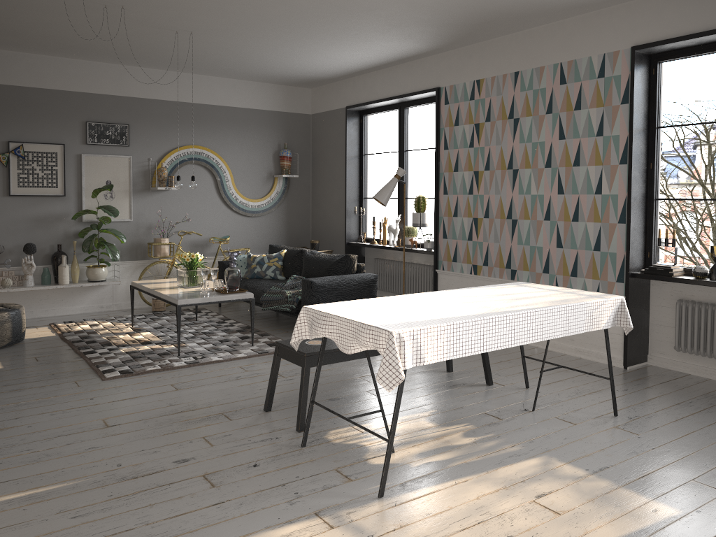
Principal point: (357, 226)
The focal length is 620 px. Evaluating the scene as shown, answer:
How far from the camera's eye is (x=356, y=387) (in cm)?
455

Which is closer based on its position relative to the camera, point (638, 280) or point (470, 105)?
point (638, 280)

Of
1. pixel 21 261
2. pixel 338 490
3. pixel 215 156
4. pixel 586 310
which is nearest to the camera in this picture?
pixel 338 490

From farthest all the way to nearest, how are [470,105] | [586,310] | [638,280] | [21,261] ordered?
1. [21,261]
2. [470,105]
3. [638,280]
4. [586,310]

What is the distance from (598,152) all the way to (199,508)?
4193 millimetres

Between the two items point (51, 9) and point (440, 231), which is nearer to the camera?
point (51, 9)

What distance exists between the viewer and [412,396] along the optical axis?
14.3 feet

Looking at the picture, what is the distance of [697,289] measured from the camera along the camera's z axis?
4912 millimetres

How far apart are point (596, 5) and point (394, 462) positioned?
403cm

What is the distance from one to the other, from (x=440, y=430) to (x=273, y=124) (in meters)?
5.96

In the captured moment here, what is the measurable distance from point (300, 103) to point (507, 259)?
14.0 feet

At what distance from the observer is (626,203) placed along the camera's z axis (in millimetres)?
5086

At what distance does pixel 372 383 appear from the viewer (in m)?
4.64

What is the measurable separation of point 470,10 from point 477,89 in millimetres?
1243

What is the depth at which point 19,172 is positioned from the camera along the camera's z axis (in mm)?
6938

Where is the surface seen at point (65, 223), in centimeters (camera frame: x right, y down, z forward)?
(-343, -3, 725)

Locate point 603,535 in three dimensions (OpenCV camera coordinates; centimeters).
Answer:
(102, 128, 256)

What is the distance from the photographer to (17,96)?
691cm

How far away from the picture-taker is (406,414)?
3.97 m

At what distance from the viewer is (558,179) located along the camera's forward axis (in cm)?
562

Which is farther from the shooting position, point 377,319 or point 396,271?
point 396,271

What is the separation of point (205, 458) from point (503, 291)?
6.80 feet

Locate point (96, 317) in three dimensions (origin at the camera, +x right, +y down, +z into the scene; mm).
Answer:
(-3024, 1049, 7144)
